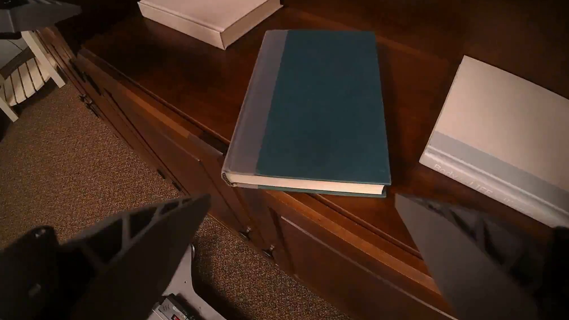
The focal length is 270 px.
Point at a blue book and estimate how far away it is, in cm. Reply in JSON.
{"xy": [311, 124], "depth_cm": 29.1}
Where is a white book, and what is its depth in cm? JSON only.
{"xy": [212, 8], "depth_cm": 45.6}
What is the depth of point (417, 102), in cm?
34.7
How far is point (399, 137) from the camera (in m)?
0.315
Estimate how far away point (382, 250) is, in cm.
24.9
